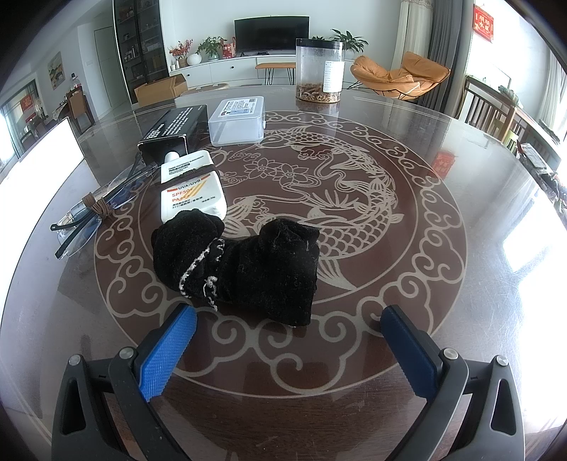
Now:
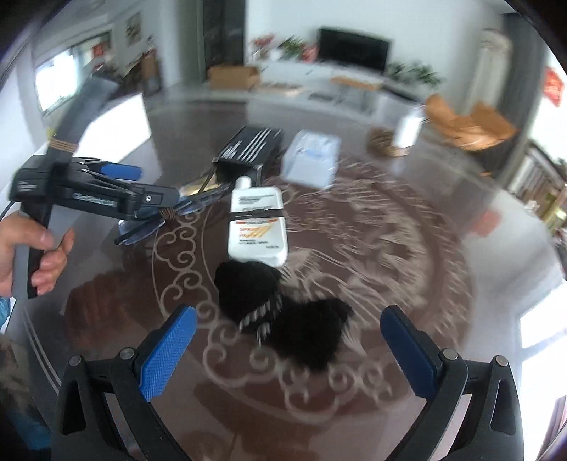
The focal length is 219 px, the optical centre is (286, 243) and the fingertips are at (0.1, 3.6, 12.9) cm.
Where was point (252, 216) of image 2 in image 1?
[184, 180]
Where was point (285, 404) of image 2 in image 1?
[275, 380]
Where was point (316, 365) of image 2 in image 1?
[298, 321]
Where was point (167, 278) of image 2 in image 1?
[109, 275]
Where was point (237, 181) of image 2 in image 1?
[166, 158]
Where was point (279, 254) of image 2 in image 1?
[217, 203]
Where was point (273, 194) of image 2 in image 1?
[202, 155]
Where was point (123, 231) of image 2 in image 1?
[63, 242]
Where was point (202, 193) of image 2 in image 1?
[131, 178]
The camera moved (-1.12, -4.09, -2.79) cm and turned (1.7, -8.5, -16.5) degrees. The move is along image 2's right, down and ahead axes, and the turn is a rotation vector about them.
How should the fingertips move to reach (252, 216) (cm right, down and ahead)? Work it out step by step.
Same point in image 1: (184, 180)
Lens distortion: too large to triangulate
Estimated depth ≈ 19.8 cm
Right of the camera = (x - centre x) * depth / focal length = (252 - 286) * 19.8 / 219 = -3.1 cm
Down from the camera = (y - centre y) * depth / focal length = (216 - 243) * 19.8 / 219 = -2.4 cm
From the fingertips = (right, down, depth) - fingertips = (-3.1, -2.4, 19.8) - (0.1, 3.6, 12.9) = (-3.2, -6.0, 6.9) cm
Between the fingers? no
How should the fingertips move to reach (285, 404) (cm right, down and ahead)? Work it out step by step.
Same point in image 1: (275, 380)
Lens distortion: too large to triangulate
Estimated depth ≈ 12.2 cm
Right of the camera ≈ -0.1 cm
Down from the camera ≈ 11.2 cm
From the fingertips = (right, down, depth) - fingertips = (-0.1, 11.2, 12.2) - (0.1, 3.6, 12.9) = (-0.2, 7.6, -0.7) cm
Between the fingers? no
